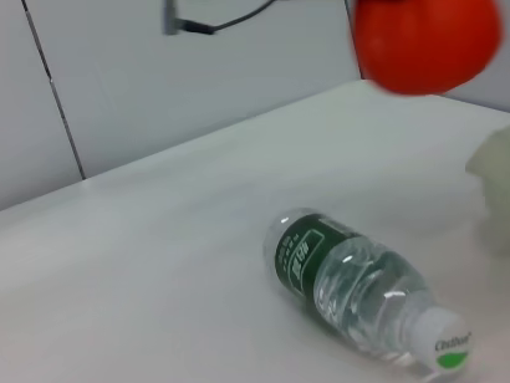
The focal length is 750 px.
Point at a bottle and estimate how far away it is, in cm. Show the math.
Position in the image: (361, 286)
Endpoints: (338, 331), (401, 256)
Span in the image = √((401 - 338)² + (331 - 256)²) = 98 px
Physical span ≈ 6.1 cm
Depth = focal length × physical span / span in the image = 750 × 6.1 / 98 = 46.7 cm
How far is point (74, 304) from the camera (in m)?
0.629
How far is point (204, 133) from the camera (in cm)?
100.1
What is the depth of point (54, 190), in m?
0.939
